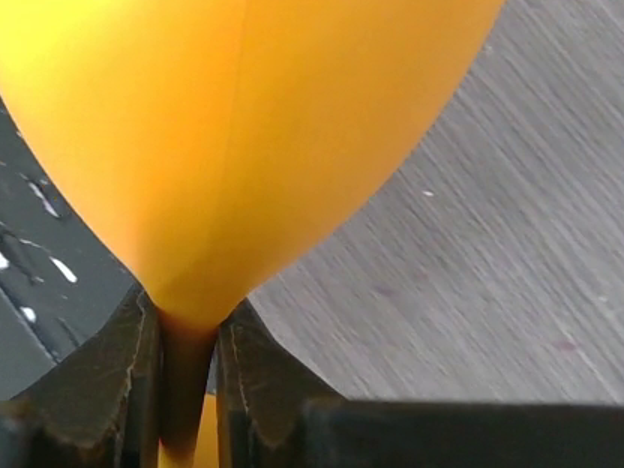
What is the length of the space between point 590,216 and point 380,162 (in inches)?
8.15

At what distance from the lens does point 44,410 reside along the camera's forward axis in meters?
0.072

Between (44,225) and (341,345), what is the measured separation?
0.140 metres

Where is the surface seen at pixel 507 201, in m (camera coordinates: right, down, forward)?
(0.075, -0.013, 0.269)

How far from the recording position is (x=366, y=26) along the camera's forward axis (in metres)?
0.070

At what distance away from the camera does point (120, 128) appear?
0.075 metres

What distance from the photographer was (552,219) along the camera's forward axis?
0.269 metres

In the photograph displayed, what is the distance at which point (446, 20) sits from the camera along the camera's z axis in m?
0.077

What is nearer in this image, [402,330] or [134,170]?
[134,170]

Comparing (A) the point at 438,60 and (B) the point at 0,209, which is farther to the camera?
(B) the point at 0,209

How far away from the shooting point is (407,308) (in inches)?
10.81

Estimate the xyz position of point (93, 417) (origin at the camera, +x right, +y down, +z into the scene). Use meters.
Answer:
(-0.024, 0.021, 0.070)

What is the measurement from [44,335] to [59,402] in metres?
0.226

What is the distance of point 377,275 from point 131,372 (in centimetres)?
19.4

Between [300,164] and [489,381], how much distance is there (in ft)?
0.723

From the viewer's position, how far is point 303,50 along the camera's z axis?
0.069 metres

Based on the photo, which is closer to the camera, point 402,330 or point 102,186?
point 102,186

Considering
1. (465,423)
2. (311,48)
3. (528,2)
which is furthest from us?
(528,2)

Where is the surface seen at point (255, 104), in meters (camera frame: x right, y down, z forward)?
(-0.006, -0.014, 0.072)

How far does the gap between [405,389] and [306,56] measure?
0.227 m

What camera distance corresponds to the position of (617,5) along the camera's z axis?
262mm

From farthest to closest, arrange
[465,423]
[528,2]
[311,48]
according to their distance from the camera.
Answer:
[528,2] > [311,48] > [465,423]

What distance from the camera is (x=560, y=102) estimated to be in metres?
0.265
